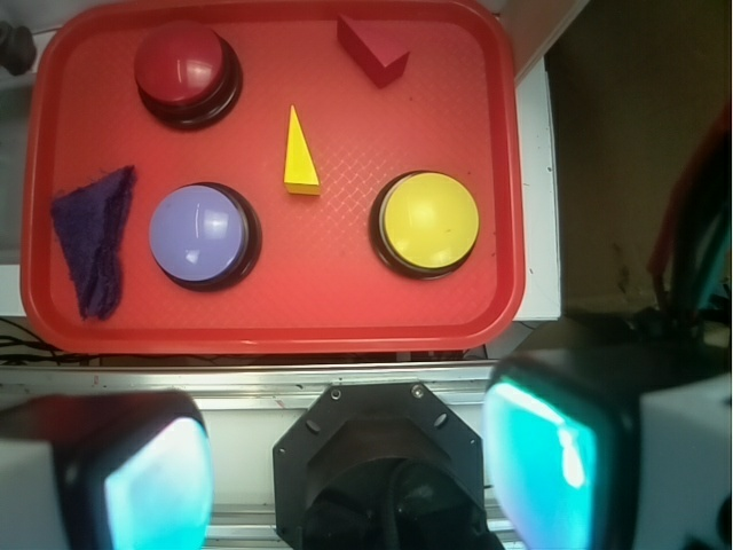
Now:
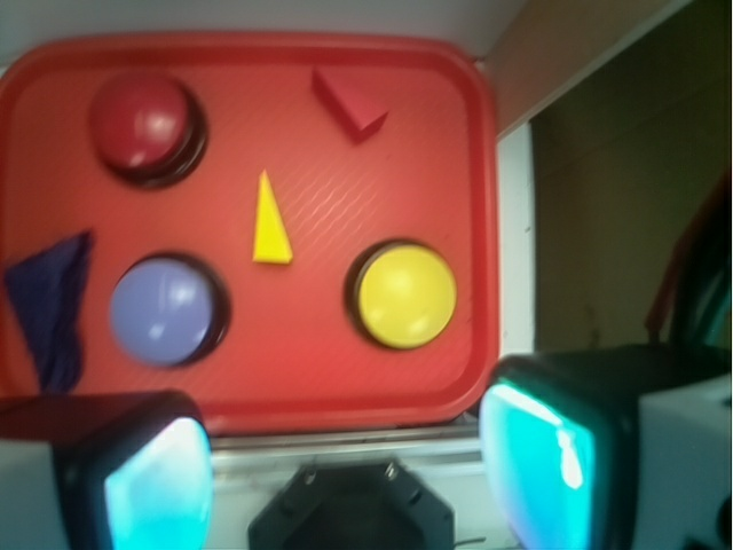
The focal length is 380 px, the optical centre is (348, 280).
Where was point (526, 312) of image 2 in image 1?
[550, 248]
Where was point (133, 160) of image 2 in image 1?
[173, 100]
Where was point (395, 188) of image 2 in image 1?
[417, 127]
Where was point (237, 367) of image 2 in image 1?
[267, 294]
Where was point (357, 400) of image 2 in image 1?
[383, 329]
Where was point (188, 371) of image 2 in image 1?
[221, 296]
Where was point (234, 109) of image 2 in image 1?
[266, 58]
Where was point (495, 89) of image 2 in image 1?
[510, 35]
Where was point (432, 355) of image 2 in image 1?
[456, 287]
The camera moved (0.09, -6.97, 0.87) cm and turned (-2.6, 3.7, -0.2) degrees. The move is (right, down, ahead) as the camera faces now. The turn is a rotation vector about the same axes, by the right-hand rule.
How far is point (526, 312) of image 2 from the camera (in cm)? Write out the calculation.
Match in image 1: (550, 248)
Lens distortion: small
Corrected for the turn = (550, 248) rotated by (2.6, -3.7, 0.2) degrees = (521, 232)
Disparity in y = 232 − 312 = -80 px
Pixels from centre = 232 − 280 = -48 px
Depth = (focal length × move down − pixels from centre × move ahead) / disparity = (380 × (-6.97) − (-48) × 0.87) / (-80) = (-2648.6 − (-41.76)) / (-80) = -2606.84 / (-80) = 32.6 cm
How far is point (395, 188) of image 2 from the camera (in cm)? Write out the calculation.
Match in image 1: (417, 127)
Lens distortion: small
Corrected for the turn = (417, 127) rotated by (2.6, -3.7, 0.2) degrees = (394, 108)
Disparity in y = 108 − 188 = -80 px
Pixels from centre = 108 − 280 = -172 px
Depth = (focal length × move down − pixels from centre × move ahead) / disparity = (380 × (-6.97) − (-172) × 0.87) / (-80) = (-2648.6 − (-149.64)) / (-80) = -2498.96 / (-80) = 31.2 cm
